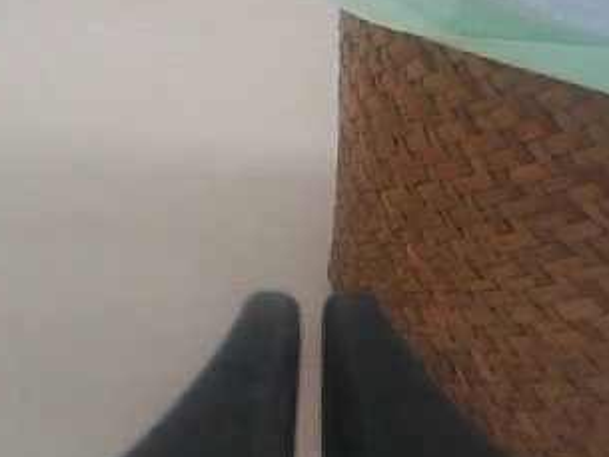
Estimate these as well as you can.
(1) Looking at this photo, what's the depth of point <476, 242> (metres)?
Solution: Point <476, 242> sits about 0.262 m away.
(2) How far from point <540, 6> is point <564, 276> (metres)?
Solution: Just about 0.080 m.
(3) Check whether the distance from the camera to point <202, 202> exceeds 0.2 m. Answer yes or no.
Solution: yes
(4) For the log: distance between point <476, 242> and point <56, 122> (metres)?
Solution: Looks like 0.283 m.
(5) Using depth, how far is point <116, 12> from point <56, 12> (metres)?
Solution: 0.034 m
